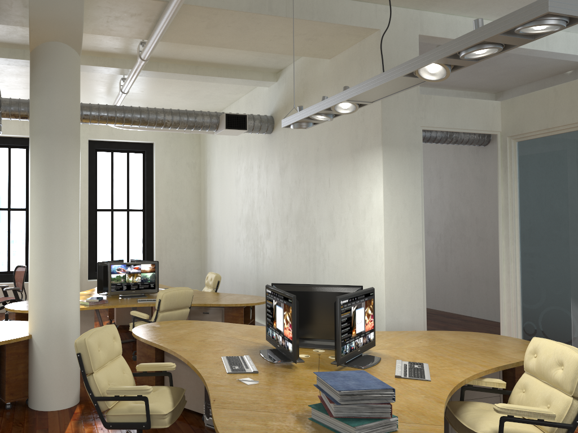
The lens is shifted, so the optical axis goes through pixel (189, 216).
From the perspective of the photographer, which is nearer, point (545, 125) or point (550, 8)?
point (550, 8)

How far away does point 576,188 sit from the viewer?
18.1 ft

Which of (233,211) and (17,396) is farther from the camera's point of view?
(233,211)

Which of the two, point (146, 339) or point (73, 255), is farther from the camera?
point (73, 255)

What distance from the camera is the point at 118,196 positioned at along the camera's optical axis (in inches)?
785

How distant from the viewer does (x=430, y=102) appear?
6043mm

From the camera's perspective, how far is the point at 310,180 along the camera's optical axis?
24.2ft

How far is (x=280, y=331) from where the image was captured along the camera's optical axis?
13.4ft

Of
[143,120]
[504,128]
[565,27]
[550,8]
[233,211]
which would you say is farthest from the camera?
[233,211]

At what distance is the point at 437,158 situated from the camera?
11.2 m

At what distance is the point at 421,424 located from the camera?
8.76 ft

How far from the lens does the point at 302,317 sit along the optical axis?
4516 millimetres

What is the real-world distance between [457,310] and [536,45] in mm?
5990

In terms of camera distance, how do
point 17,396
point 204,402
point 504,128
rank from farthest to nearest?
point 504,128, point 17,396, point 204,402

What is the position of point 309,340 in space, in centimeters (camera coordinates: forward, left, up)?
(449, -108, -111)

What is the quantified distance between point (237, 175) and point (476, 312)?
5.60 metres

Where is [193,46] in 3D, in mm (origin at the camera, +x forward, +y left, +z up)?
(7193, -62, 2446)

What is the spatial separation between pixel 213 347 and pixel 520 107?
4832 mm

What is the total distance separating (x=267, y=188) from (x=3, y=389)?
543cm

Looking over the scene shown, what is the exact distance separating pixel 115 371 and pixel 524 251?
17.1ft

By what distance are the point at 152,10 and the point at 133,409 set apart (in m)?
3.99

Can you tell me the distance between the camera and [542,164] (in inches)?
232

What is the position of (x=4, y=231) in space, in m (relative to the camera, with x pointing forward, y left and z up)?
(17.52, 6.45, -0.52)
